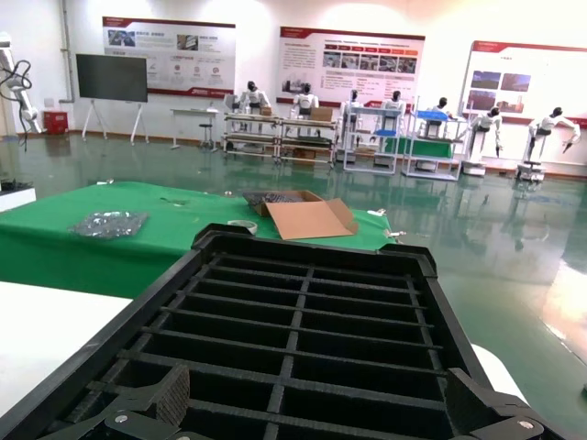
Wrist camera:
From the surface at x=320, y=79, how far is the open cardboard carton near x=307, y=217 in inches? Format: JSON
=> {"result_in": 225.7}
